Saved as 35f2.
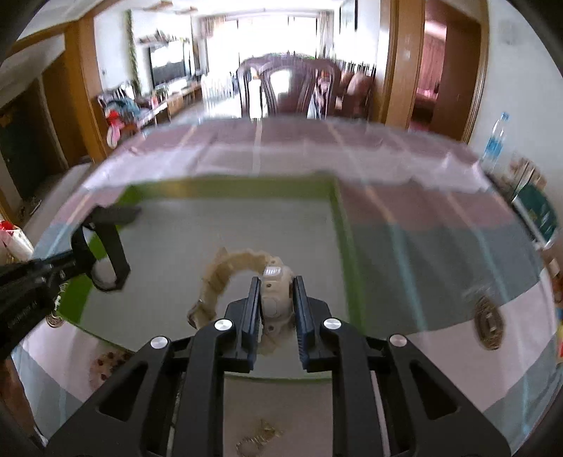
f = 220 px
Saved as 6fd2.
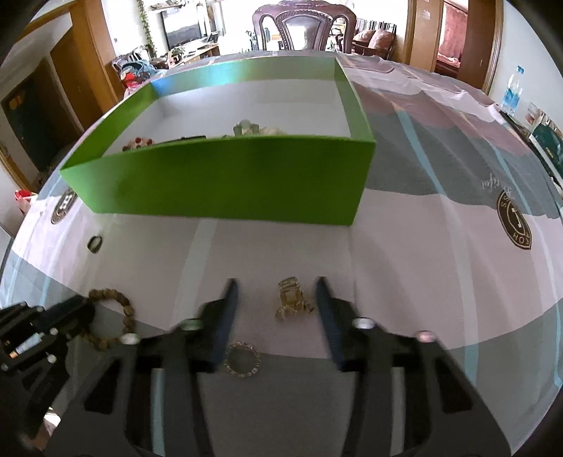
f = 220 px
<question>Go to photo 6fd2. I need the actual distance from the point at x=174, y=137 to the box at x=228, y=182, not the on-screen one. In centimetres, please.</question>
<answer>18.1</answer>
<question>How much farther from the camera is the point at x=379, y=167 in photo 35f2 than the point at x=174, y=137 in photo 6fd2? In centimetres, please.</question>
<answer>16.9</answer>
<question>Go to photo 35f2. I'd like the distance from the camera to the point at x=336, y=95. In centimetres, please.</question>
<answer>79.1</answer>
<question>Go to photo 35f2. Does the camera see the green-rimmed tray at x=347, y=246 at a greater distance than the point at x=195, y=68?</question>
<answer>Nope.</answer>
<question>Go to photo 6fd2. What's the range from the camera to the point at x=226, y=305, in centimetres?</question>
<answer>9.2</answer>
